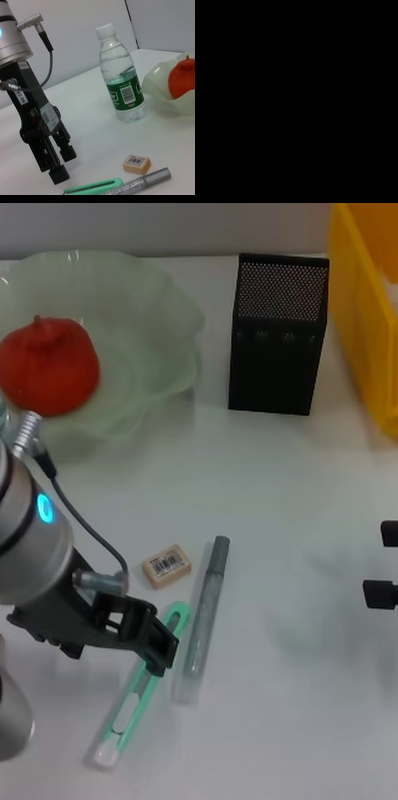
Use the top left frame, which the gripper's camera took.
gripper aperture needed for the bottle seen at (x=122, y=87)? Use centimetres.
5.8 cm
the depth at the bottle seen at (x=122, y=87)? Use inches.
16.7 in
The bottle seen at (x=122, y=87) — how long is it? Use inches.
6.9 in
